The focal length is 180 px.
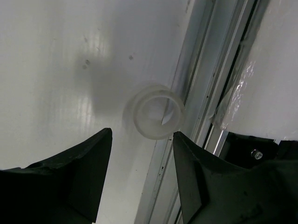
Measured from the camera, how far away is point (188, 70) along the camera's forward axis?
0.180 meters

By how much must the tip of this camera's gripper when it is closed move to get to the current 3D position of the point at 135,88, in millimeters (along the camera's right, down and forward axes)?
(-7, -41, 28)

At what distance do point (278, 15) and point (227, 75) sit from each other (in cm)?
6.7

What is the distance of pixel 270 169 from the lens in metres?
0.036

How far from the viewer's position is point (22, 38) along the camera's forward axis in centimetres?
14.7

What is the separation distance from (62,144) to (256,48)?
215 millimetres

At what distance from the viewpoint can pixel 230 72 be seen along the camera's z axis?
192 millimetres

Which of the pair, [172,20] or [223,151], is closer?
[172,20]

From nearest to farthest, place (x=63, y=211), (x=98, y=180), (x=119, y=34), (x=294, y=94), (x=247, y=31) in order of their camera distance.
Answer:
1. (x=63, y=211)
2. (x=98, y=180)
3. (x=119, y=34)
4. (x=247, y=31)
5. (x=294, y=94)

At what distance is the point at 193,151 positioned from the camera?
0.097 m

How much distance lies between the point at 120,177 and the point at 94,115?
83 millimetres

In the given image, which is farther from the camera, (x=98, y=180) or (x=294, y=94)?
(x=294, y=94)

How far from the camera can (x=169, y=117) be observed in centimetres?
19.0

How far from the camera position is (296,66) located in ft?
0.627

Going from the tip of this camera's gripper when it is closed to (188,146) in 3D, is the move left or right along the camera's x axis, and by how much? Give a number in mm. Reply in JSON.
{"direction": "right", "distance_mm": 29}

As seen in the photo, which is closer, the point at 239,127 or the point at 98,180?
the point at 98,180

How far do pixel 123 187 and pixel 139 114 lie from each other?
0.101 meters

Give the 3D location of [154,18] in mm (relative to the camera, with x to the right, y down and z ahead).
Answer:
(4, -82, 157)

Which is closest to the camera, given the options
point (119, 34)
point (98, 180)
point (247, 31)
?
point (98, 180)

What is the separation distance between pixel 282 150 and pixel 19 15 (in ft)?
1.026

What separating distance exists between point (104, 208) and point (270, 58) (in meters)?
0.253

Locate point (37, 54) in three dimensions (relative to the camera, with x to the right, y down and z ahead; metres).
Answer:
(-0.094, -0.050, 0.153)

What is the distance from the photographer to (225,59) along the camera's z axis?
0.183 meters

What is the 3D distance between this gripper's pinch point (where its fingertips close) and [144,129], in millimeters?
32

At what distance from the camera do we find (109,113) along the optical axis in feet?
0.599

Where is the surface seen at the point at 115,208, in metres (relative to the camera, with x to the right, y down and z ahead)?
(-0.043, 0.121, 0.231)

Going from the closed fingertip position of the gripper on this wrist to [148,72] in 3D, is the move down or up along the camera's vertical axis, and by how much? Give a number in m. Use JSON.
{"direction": "up", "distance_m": 0.056}
